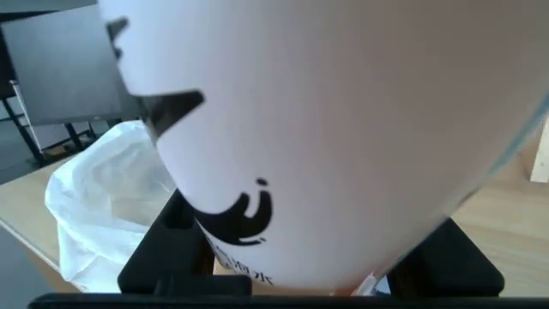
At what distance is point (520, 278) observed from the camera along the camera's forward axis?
0.266m

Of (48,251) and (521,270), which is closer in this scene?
(521,270)

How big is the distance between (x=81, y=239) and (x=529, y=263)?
0.523 metres

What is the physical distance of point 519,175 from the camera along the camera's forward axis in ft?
1.302

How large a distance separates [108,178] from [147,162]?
7.4 cm

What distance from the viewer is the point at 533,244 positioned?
0.295 m

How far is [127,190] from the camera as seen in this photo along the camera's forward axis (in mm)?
476

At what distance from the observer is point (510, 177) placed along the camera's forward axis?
1.301 feet

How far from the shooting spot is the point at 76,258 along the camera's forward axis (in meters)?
0.361

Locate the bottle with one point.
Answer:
(344,112)

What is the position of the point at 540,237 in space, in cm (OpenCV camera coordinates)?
(29.0, 8.9, 30.1)

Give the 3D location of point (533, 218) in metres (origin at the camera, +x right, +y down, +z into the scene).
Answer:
(0.305, 0.074, 0.325)

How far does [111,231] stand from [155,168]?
0.157 metres

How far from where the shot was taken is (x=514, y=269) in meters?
0.275

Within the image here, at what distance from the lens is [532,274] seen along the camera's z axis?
10.54 inches

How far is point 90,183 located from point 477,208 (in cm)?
54.4
